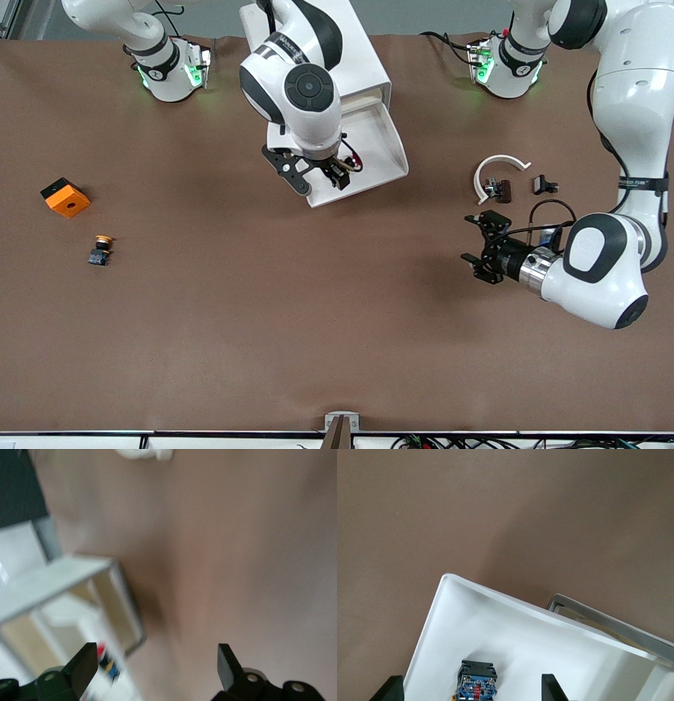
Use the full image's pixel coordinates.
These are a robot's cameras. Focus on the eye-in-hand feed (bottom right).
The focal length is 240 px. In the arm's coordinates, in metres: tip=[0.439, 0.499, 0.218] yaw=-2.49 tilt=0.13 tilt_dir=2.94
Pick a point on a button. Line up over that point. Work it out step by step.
Button: pixel (476, 686)
Where the gripper would land: (469, 636)
Offset right in the image ~ 0.005 m
Offset up in the image ~ -0.036 m
Image right, in the arm's axes = (cos(yaw), sin(yaw)) = (cos(-2.49), sin(-2.49)) = (-0.795, -0.606)
Image up, in the arm's axes = (-sin(yaw), cos(yaw)) = (0.606, -0.795)
Move = offset right * image right + offset up * image up = 0.005 * (-0.795, -0.606) + (-0.036) * (0.606, -0.795) = (-0.026, 0.026) m
Goal = tip + move = (0.439, 0.499) + (-0.026, 0.026) = (0.413, 0.525) m
Distance to move = sqrt((-0.026)**2 + 0.026**2) = 0.037 m
Lined up to begin with (within 0.02 m)? 0.037 >= 0.02, so no
